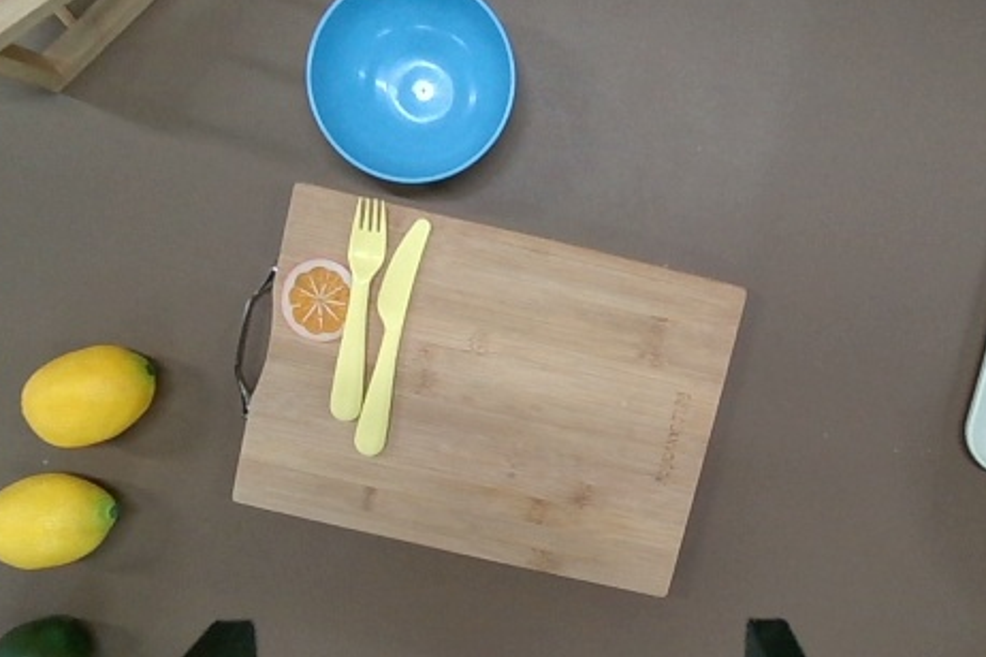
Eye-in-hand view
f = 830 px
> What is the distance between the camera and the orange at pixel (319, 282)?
The depth is 58.0 cm.
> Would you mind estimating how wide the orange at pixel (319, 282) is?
Probably around 4.7 cm.
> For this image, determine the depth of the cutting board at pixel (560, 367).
The cutting board at pixel (560, 367) sits about 59.3 cm away.
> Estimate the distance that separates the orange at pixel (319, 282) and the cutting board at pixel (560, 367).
Around 18.0 cm.
